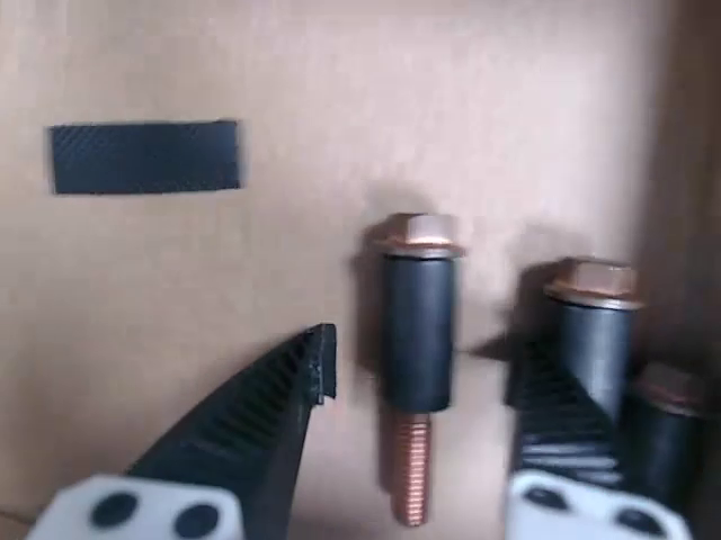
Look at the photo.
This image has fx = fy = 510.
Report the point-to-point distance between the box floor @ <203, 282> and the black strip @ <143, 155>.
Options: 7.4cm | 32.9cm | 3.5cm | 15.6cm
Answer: 3.5cm
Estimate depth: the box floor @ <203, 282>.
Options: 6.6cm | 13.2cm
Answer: 13.2cm
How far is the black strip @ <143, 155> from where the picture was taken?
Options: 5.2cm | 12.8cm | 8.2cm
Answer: 12.8cm
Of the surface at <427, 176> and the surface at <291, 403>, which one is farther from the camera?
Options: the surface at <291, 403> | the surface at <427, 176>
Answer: the surface at <427, 176>
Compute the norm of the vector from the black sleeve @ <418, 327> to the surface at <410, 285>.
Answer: 1.0cm
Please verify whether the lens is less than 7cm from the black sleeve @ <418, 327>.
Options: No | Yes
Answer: No
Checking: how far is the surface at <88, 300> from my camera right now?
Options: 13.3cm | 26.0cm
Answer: 13.3cm
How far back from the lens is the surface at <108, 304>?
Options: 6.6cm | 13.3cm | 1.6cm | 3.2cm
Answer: 13.3cm
